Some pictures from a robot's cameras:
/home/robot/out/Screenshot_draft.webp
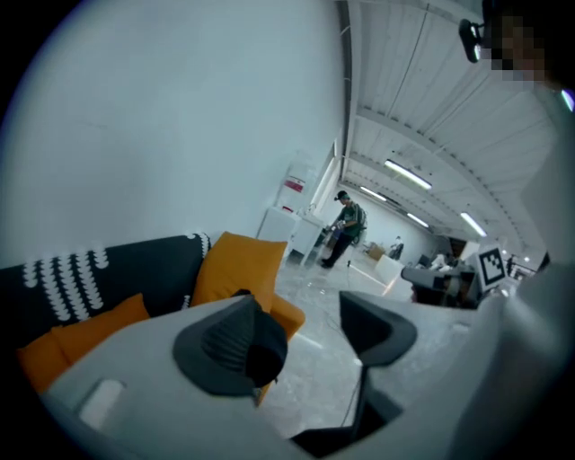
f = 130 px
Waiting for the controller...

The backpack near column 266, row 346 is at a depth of 0.17 m.
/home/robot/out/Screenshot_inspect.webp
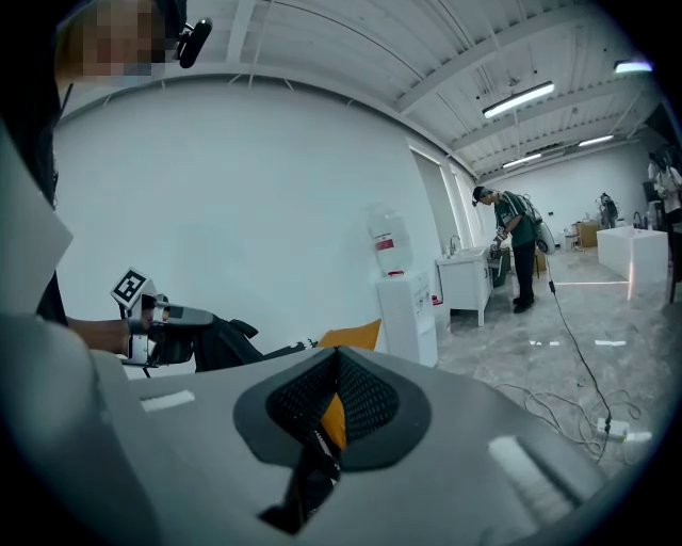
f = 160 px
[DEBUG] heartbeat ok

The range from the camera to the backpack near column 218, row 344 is 0.21 m.
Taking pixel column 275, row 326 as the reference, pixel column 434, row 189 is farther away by 1.41 m.
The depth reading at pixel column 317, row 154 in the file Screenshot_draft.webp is 1.64 m.
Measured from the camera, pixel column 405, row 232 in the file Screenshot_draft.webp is 4.46 m away.
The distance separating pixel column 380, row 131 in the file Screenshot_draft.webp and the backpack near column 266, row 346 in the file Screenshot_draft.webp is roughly 3.21 m.
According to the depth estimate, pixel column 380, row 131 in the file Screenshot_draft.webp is 1.94 m from the camera.
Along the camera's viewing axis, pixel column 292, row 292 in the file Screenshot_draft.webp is 1.52 m out.
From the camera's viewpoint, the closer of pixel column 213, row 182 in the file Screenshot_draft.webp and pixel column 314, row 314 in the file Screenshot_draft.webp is pixel column 213, row 182 in the file Screenshot_draft.webp.
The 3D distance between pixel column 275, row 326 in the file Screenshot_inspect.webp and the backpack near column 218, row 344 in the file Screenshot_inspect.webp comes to 0.65 m.
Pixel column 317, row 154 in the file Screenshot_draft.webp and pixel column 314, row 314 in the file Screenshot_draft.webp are 1.95 m apart.
